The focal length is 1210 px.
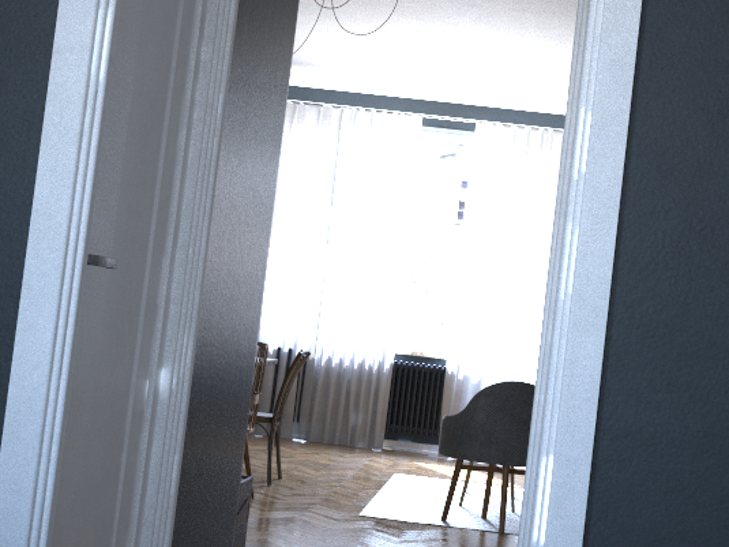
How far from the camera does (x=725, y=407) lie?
7.70 ft

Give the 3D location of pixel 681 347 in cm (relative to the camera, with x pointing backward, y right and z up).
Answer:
(-237, 63, -15)

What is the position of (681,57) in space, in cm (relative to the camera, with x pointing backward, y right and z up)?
(-240, 64, 44)

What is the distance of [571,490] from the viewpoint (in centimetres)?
235

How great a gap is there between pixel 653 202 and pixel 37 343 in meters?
1.27

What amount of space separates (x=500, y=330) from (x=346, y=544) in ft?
14.6

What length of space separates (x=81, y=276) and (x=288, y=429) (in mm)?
7590

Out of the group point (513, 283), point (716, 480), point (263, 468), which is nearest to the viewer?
point (716, 480)

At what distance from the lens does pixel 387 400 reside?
32.6ft

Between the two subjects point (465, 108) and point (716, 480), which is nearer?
point (716, 480)

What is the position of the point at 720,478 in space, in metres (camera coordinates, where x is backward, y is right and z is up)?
(-2.34, 0.70, -0.41)

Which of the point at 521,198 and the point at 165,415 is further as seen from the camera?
the point at 521,198

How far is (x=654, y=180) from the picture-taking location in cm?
239

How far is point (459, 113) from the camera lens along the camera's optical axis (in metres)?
10.2

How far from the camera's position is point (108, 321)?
3.02 meters

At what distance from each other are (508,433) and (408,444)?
372cm

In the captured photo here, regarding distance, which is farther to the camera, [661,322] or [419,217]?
[419,217]

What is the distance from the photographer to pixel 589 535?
2368 millimetres

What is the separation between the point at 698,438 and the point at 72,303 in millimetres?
1290

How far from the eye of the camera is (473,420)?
644cm

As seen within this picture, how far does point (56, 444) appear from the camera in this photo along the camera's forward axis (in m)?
2.51

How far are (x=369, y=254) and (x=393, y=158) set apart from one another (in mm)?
814

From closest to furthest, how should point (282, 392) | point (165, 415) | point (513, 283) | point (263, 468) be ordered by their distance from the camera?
point (165, 415) → point (282, 392) → point (263, 468) → point (513, 283)
